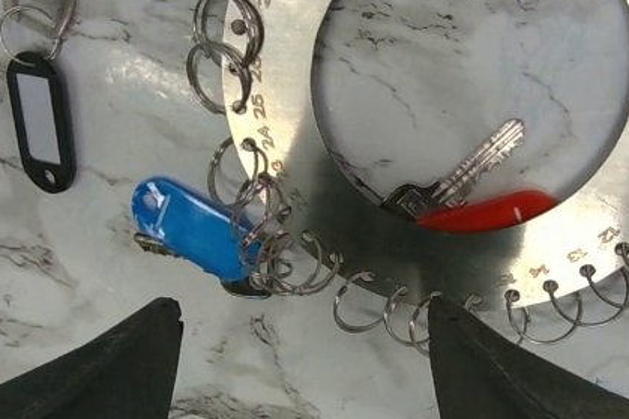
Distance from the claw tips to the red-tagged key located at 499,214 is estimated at 6.8 centimetres.
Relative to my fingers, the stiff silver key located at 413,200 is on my right.
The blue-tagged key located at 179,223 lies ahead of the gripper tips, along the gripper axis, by 5.1 centimetres.
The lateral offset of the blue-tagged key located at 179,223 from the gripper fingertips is 4.3 centimetres to the left.
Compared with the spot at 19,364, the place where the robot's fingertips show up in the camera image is higher.
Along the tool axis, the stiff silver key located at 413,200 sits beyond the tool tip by 4.2 centimetres.
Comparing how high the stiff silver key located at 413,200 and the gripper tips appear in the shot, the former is higher.
